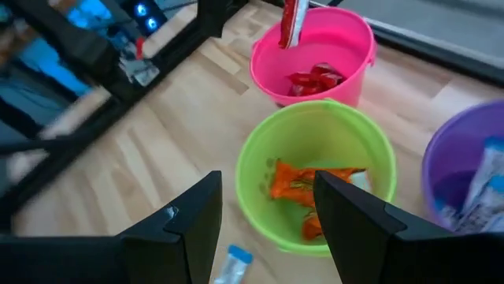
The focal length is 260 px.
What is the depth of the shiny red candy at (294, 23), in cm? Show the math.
Actual size ≈ 2.4 cm
Opposite edges: (281, 22), (302, 25)
Size in the image = √((302 − 281)² + (25 − 22)²) = 21 px
Distance = focal length × actual size ÷ size in the image = 260 × 2.4 ÷ 21 = 29.7 cm
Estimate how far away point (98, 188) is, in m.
0.493
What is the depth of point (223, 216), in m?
0.373
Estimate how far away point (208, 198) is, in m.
0.077
